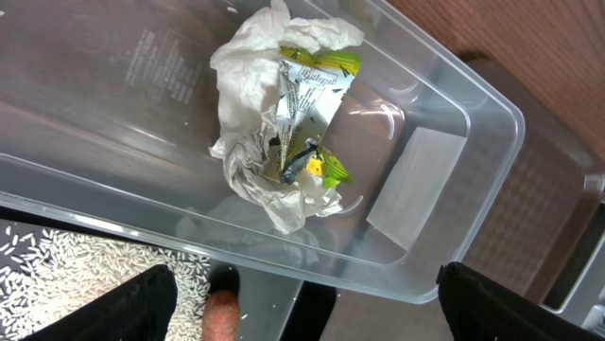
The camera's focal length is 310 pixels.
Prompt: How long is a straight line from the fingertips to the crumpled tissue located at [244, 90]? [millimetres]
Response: Around 126 mm, I'd say.

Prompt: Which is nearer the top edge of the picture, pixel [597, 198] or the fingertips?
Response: Pixel [597, 198] is closer to the top edge than the fingertips.

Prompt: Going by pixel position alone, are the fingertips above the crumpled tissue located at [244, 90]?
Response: No.

